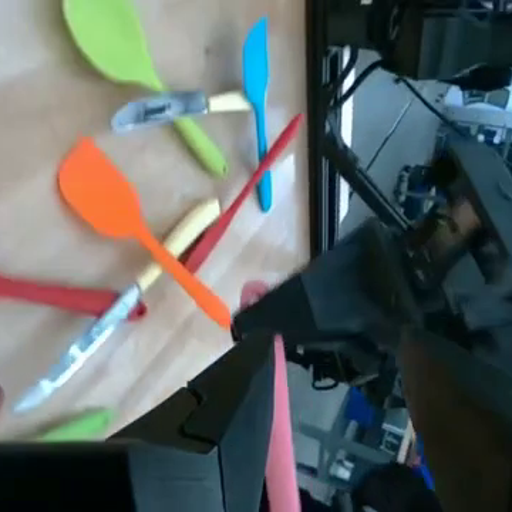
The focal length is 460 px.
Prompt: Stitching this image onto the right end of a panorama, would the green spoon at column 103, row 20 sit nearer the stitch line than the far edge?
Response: yes

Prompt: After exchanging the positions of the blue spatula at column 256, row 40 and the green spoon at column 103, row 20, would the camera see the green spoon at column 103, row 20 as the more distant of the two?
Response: yes

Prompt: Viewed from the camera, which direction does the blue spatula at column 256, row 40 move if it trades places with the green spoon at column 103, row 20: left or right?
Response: left

